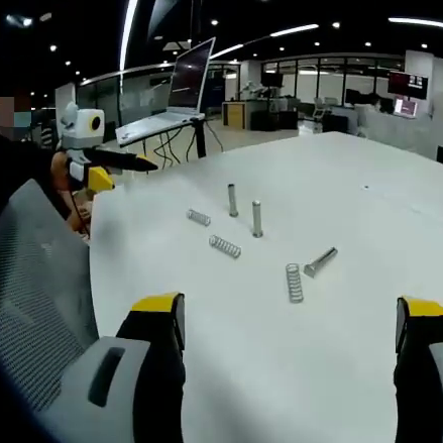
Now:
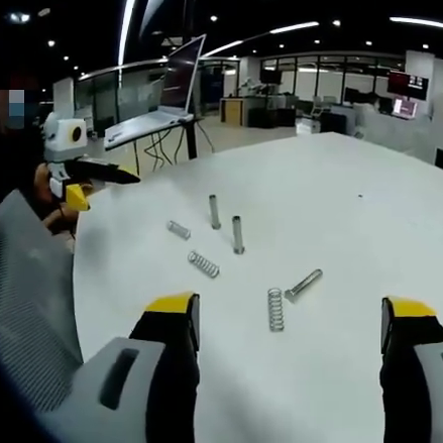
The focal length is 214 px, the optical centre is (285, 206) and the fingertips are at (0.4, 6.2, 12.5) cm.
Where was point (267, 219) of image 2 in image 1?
[282, 207]
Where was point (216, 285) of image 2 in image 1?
[237, 264]
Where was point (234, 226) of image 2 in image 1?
[254, 211]
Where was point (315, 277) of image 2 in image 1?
[330, 254]
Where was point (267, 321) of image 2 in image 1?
[287, 293]
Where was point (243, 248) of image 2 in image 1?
[261, 232]
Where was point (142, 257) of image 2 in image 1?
[162, 244]
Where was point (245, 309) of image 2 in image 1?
[266, 284]
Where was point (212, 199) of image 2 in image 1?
[230, 188]
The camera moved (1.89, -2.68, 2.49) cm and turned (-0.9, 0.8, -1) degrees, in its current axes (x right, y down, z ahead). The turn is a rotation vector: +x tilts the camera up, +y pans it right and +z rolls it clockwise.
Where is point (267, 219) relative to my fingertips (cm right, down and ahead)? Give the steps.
In image 1: (282, 207)
Lens distortion: small
With the camera's turn undone = (282, 207) rotated by (0.9, -0.8, 1) degrees = (279, 204)
Shift in y = 204 - 219 = -15 px
Pixels from centre = 204 - 206 = -2 px
Depth = (focal length × move down - pixels from centre × move ahead) / shift = (214 × (-2.68) - (-2) × 2.49) / (-15) = (-573.52 - (-4.98)) / (-15) = -568.54 / (-15) = 37.9 cm
Right of the camera = (x - centre x) × depth / focal length = (267 - 285) × 37.9 / 214 = -3.2 cm
Down from the camera = (y - centre y) × depth / focal length = (219 - 206) × 37.9 / 214 = 2.3 cm
Offset = (right, down, depth) - fingertips = (-3.2, 2.3, 37.9) - (0.4, 6.2, 12.5) = (-3.6, -3.9, 25.4) cm
If I closed now, would that point be between the fingertips? no
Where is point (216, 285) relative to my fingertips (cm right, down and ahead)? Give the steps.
In image 1: (237, 264)
Lens distortion: too large to triangulate
Depth ≈ 24.7 cm
Right of the camera ≈ -8.7 cm
Down from the camera ≈ 9.9 cm
Offset = (right, down, depth) - fingertips = (-8.7, 9.9, 24.7) - (0.4, 6.2, 12.5) = (-9.1, 3.7, 12.2) cm
If I closed now, would that point be between the fingertips? no
